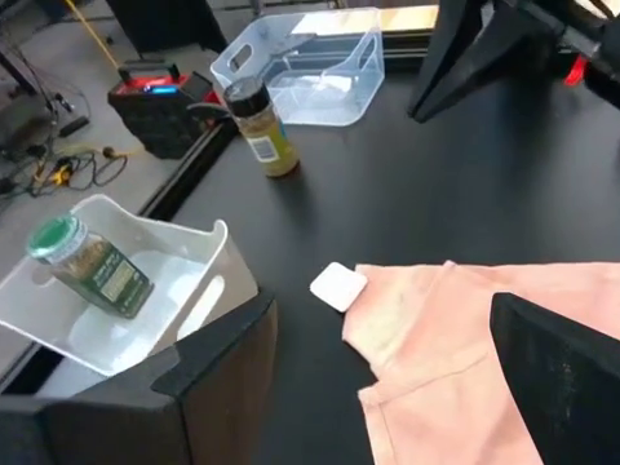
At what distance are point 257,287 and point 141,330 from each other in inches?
4.62

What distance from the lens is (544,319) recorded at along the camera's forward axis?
0.08 m

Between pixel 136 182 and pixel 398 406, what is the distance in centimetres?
216.2

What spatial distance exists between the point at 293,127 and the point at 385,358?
1.132 ft

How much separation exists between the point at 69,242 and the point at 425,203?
1.013 feet

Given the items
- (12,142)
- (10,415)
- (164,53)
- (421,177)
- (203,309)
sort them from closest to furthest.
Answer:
(10,415) → (203,309) → (421,177) → (12,142) → (164,53)

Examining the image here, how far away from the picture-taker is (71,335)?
42.9cm

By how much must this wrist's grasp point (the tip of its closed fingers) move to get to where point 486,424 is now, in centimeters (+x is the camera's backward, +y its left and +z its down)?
(-12.1, -8.1, 9.0)

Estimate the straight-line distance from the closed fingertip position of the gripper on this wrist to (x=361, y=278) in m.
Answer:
0.25

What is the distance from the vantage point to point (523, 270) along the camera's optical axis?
0.31 meters

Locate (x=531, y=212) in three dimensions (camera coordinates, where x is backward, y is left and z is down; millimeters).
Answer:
(-349, -194, -18)

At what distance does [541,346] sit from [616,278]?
273 millimetres

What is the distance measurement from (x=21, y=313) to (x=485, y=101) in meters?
0.51

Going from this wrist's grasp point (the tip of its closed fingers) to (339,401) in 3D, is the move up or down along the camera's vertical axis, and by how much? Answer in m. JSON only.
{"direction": "down", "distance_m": 0.104}

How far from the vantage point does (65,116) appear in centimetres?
297.9

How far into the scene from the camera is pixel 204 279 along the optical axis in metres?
0.32

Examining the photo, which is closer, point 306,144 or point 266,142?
point 266,142

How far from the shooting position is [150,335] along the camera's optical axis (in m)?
0.40

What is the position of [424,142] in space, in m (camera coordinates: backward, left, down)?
(-0.450, -0.126, -0.098)

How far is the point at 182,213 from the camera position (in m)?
0.51

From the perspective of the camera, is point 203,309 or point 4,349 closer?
point 203,309

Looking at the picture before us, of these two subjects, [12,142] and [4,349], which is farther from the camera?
[12,142]

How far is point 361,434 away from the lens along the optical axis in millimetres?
284

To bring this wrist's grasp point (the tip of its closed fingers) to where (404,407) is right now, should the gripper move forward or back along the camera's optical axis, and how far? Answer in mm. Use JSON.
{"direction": "forward", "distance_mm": 165}

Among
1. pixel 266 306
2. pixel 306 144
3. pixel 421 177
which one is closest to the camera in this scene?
pixel 266 306

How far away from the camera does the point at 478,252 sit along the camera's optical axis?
0.34 metres

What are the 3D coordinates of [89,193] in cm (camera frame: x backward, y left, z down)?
(-227.7, 113.9, -20.5)
